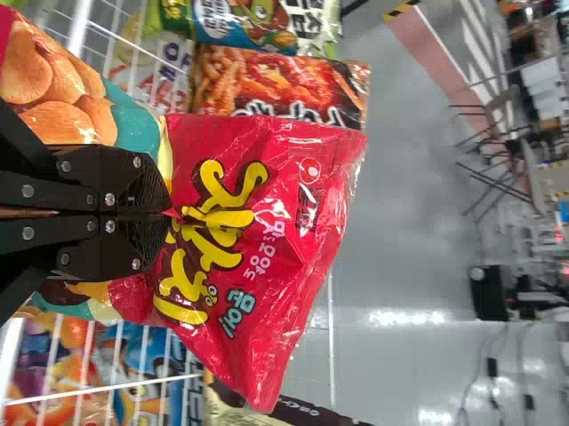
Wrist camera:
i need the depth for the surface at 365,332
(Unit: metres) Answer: 2.21m
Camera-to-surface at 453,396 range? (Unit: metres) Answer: 2.74m
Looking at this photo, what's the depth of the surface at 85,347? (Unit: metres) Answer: 0.40m
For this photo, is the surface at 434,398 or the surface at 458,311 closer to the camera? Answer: The surface at 434,398
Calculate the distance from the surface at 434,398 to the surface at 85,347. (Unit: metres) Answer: 2.82m
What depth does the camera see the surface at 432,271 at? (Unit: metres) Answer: 2.91m
